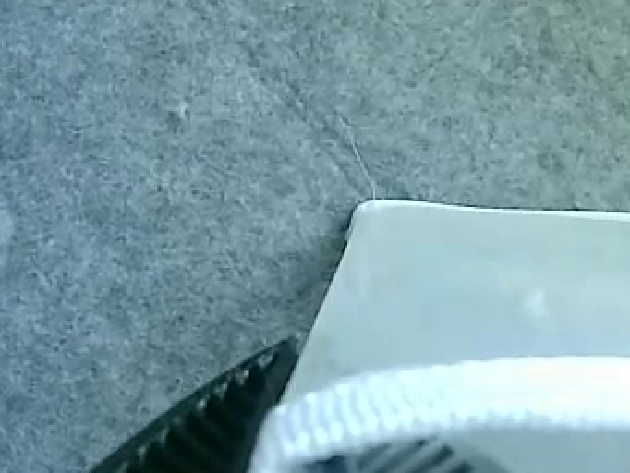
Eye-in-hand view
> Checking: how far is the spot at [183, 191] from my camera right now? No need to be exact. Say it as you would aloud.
Twenty-seven centimetres
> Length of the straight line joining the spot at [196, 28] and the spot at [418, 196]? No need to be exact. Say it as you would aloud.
Nine centimetres
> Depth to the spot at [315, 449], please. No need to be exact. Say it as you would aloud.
Ten centimetres
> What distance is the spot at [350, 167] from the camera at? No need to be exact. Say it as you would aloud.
Twenty-eight centimetres
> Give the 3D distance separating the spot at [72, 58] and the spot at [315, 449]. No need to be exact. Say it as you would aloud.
Twenty-one centimetres
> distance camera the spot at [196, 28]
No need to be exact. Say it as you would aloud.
Twenty-eight centimetres
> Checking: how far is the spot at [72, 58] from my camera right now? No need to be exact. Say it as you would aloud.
Twenty-eight centimetres
